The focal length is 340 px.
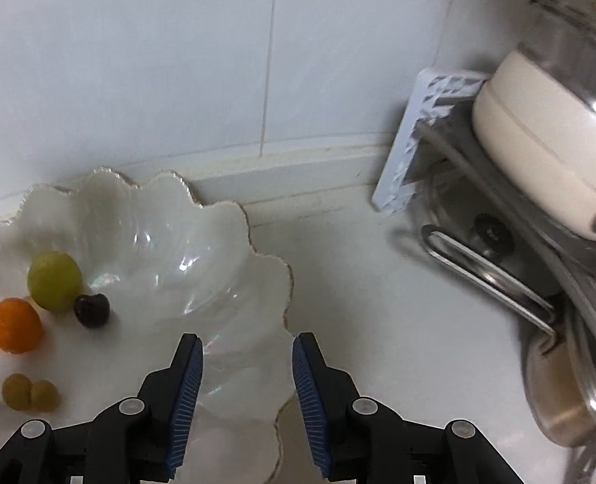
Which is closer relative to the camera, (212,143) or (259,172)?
(212,143)

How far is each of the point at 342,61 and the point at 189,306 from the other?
25.0 centimetres

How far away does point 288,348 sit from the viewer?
188 millimetres

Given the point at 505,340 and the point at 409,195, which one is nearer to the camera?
the point at 505,340

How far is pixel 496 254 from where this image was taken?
1.062 feet

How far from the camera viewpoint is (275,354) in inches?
7.60

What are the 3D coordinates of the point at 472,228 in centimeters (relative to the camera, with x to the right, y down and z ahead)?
(19.5, -1.6, 34.2)

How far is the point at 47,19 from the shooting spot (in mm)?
144

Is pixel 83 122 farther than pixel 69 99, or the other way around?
pixel 83 122

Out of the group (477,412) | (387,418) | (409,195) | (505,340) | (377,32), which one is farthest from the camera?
(409,195)

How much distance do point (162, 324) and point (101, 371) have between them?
61 mm

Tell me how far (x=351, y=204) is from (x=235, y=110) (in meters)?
0.17

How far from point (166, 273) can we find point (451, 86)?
29.2 centimetres

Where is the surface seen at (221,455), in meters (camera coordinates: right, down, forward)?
(-0.041, 0.125, 0.166)

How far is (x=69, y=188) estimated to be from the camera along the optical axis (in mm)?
254

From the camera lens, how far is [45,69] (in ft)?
0.56

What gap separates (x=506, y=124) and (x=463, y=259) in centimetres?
11.2

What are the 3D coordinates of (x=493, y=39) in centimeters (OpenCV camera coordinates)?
(24.7, -24.1, 30.5)

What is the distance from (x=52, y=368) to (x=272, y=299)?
179 millimetres

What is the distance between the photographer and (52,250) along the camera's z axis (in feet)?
0.78

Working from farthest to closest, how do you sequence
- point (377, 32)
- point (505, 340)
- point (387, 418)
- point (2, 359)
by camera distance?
point (505, 340) > point (377, 32) > point (2, 359) > point (387, 418)

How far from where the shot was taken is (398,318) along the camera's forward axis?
29.0cm

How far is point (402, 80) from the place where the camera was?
0.32m
